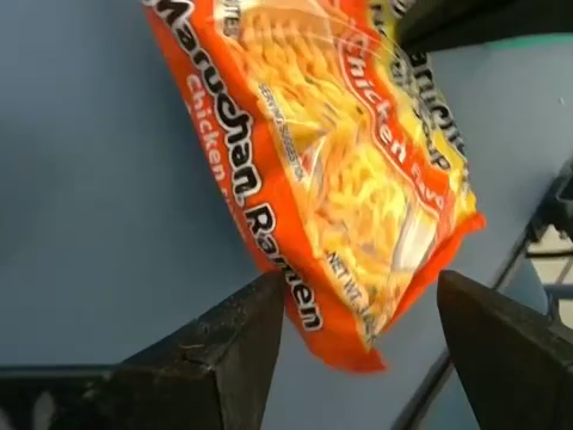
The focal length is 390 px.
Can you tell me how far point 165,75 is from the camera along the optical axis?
0.401 ft

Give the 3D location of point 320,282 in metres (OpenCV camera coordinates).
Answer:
(0.009, 0.017, 0.097)

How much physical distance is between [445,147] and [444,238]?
3.4cm

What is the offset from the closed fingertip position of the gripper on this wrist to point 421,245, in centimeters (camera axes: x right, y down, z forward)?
(2.1, -1.0, 1.1)

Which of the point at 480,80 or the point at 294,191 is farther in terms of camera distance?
the point at 480,80

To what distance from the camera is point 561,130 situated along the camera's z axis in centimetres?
27.7

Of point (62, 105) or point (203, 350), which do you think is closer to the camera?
point (203, 350)

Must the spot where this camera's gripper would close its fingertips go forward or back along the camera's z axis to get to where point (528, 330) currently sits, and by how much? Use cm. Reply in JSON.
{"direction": "back", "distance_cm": 4.3}

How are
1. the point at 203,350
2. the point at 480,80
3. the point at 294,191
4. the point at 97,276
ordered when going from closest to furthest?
the point at 203,350
the point at 294,191
the point at 97,276
the point at 480,80

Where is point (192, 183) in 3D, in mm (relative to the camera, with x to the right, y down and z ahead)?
(-30, -10, 129)

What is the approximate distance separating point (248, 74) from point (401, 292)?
0.072 m

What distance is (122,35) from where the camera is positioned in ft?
0.379

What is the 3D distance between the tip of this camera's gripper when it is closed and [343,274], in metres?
0.013

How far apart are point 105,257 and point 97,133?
3.5 centimetres

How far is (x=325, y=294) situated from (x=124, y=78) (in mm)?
84

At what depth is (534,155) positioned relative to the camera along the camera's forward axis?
0.255 meters

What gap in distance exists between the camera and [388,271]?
0.107 m

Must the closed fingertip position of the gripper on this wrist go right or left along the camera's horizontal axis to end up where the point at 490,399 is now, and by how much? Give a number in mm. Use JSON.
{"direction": "right", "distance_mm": 20}

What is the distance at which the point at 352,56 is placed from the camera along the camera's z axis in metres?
0.120

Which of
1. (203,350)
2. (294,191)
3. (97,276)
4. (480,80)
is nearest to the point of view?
(203,350)

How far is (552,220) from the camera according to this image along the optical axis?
10.06 inches

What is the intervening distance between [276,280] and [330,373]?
8.9cm

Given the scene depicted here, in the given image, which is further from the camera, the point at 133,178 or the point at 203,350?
the point at 133,178

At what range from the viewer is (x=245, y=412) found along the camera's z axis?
0.241 ft

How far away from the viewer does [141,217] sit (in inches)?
4.77

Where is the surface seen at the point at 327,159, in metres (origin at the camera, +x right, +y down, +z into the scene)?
(0.011, -0.015, 0.101)
